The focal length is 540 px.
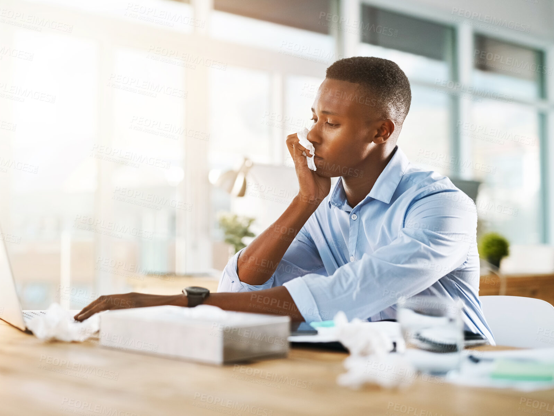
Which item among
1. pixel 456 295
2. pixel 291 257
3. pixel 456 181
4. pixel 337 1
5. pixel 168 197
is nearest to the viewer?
pixel 456 295

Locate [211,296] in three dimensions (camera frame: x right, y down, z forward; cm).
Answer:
(-12, 16, 96)

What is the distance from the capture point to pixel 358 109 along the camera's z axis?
52.9 inches

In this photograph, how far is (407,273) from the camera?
93 cm

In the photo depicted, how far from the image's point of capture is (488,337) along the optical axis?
1150mm

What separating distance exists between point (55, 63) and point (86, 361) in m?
3.16

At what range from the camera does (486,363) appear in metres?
0.64

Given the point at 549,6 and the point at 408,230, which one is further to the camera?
the point at 549,6

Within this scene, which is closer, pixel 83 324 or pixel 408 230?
pixel 83 324

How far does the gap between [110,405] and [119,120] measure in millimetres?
3367

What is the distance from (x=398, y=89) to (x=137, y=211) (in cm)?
261

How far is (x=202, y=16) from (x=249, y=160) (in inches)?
71.0

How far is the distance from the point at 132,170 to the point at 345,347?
318cm

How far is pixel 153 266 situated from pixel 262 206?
75.3 inches

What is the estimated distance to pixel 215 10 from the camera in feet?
13.2

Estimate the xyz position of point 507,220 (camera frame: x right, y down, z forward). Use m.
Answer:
(2.46, 0.14, 5.75)

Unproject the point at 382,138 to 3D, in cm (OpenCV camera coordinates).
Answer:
(28, -18, 140)

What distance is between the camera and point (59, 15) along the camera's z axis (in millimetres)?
3409

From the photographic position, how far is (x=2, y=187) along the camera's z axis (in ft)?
10.5

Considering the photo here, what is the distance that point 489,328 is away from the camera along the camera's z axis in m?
1.26

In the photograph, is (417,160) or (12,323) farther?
(417,160)

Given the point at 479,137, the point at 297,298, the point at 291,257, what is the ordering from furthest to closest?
the point at 479,137 > the point at 291,257 > the point at 297,298

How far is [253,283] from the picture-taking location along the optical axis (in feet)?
4.39
